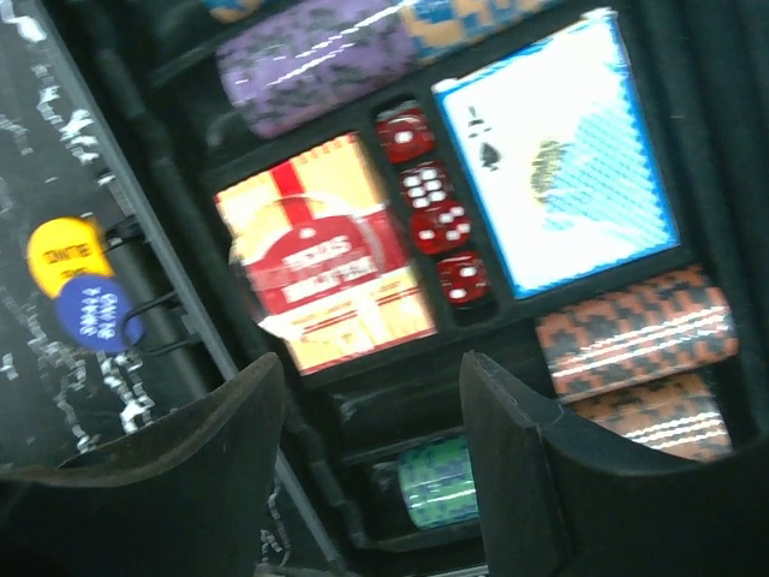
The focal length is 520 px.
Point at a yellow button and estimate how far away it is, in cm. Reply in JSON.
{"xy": [65, 247], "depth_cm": 27.4}
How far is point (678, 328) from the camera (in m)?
0.20
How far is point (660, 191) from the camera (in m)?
0.20
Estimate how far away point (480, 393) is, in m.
0.12
